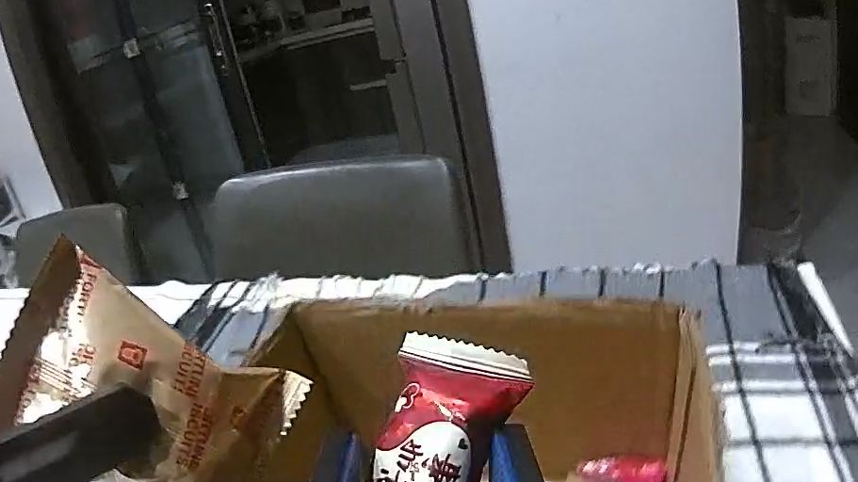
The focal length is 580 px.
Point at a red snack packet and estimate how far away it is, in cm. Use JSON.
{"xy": [460, 392], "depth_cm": 12.1}
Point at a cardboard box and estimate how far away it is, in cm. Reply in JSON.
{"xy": [622, 370], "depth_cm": 30.6}
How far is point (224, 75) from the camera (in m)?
1.52
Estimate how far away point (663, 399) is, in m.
0.31
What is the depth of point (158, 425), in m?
0.14
